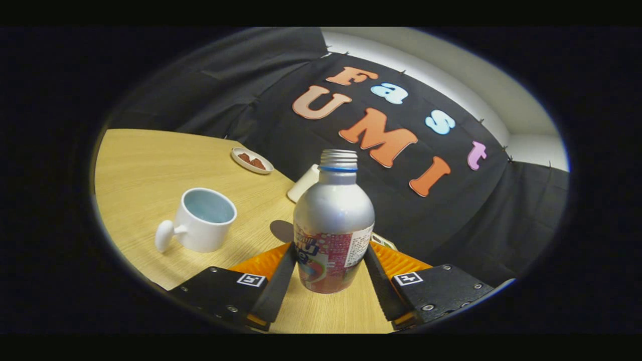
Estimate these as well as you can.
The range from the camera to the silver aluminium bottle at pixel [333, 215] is 4 inches.
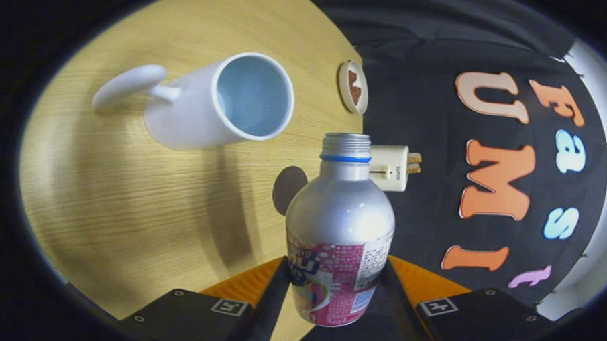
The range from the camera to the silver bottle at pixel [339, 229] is 4 inches.
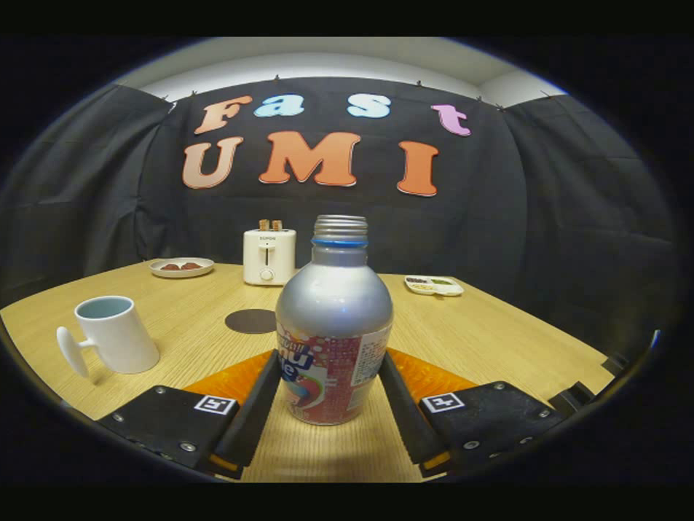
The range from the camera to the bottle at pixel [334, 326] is 4 inches.
